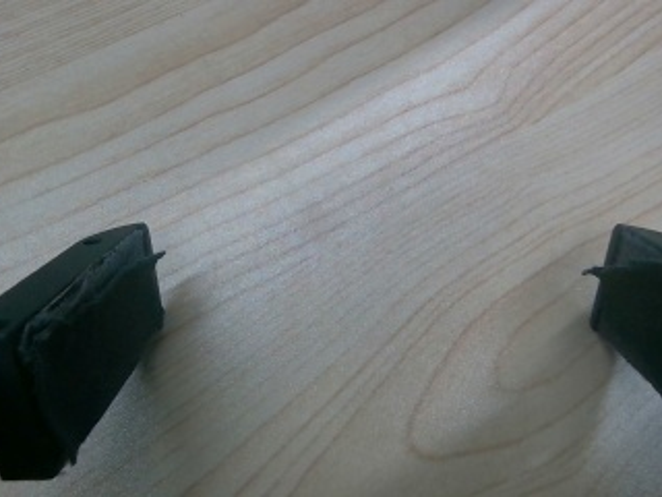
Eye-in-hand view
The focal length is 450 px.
<question>Compute the depth of the surface at (348,117) in camera coordinates. Give it in millimetres. Just the number.</question>
<answer>117</answer>
<question>Work out how far the surface at (301,425) is from the camera's viewpoint. Give it in millimetres. Just the number.</question>
<answer>91</answer>
<question>Camera distance of the surface at (491,75)? Give it in millimetres. Just the number.</question>
<answer>122</answer>
<question>What distance separates the surface at (447,106) from the camera? Give it in millimetres. Just the number.</question>
<answer>118</answer>
<question>Work out how far the surface at (501,54) is from the camera's viewpoint. Give it in millimetres. Just the number.</question>
<answer>125</answer>
<question>Where along the depth axis is the surface at (253,123), counting from the camera? Give it in millimetres. Just the number.</question>
<answer>116</answer>
